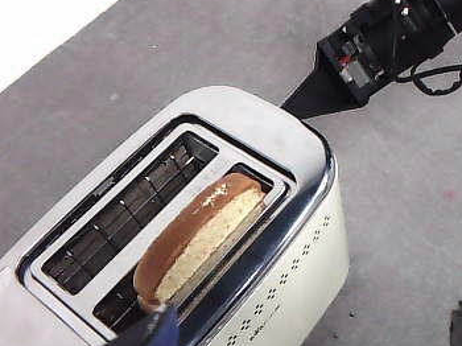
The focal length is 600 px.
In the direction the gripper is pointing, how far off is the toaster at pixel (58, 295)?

That'd be 225mm.

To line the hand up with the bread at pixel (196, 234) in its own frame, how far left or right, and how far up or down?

Move the gripper 69mm left and 67mm down.

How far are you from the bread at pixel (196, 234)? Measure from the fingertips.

225mm in a straight line.

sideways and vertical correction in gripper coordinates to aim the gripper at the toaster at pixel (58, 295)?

Go 165mm left and 118mm down.

